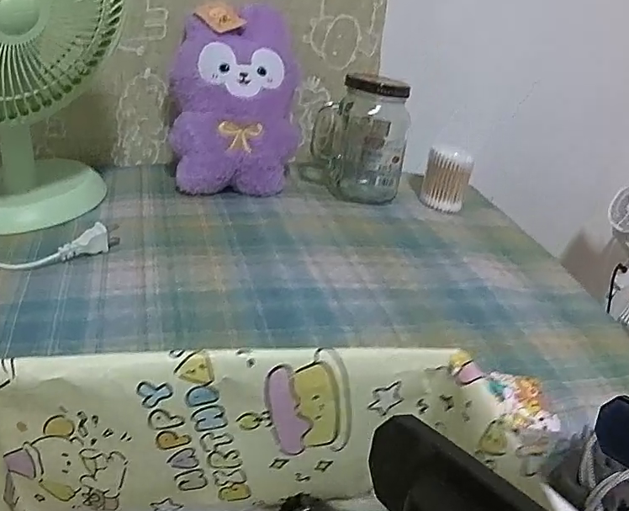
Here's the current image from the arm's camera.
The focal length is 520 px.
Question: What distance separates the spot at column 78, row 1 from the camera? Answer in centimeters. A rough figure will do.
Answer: 37

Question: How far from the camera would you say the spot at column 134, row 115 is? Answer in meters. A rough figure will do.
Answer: 0.60

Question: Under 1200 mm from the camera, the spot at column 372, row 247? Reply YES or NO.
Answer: YES

